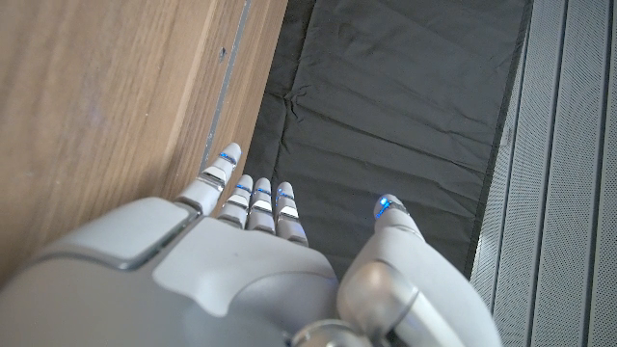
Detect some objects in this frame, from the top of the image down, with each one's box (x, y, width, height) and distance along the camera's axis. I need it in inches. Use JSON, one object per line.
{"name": "black fabric sheet", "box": [245, 0, 280, 277], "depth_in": 27.4}
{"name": "brown wooden panel", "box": [0, 0, 245, 283], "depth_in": 4.3}
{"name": "brown wooden panel", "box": [208, 0, 79, 182], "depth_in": 14.2}

